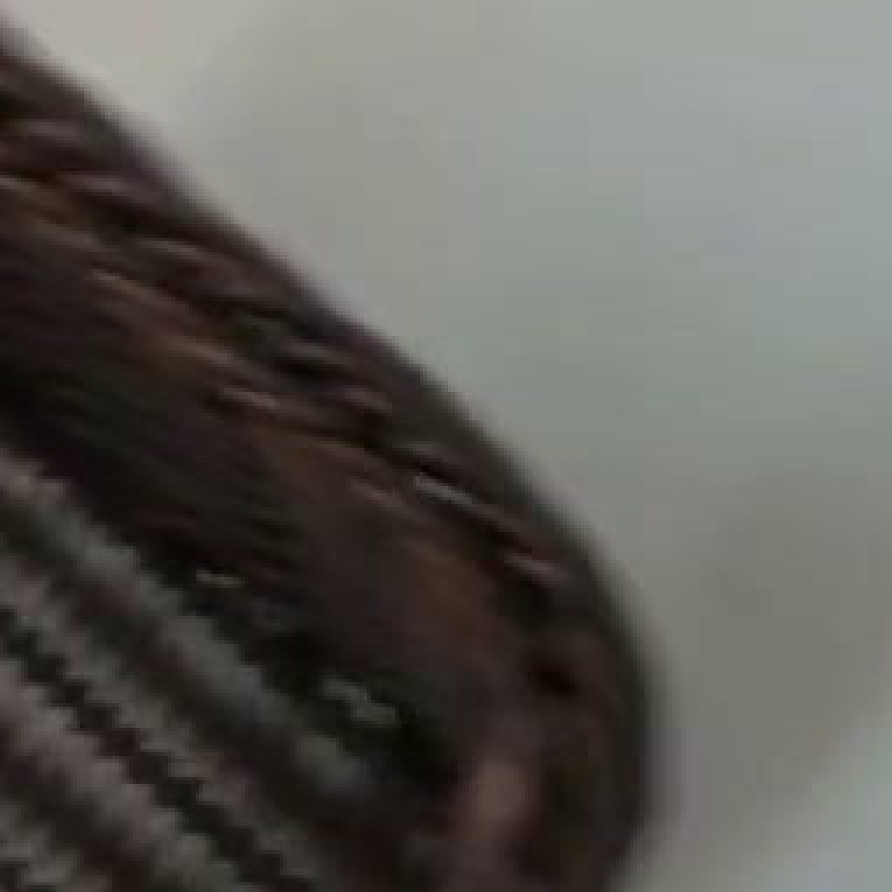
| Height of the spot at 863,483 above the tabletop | 0.000 m |
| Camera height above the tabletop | 0.400 m |
